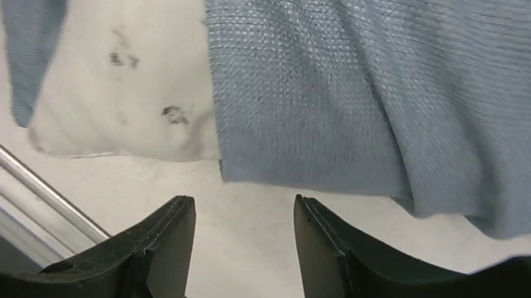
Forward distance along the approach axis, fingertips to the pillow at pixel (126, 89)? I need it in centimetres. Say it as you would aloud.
Seven centimetres
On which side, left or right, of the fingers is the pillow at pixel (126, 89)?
Left
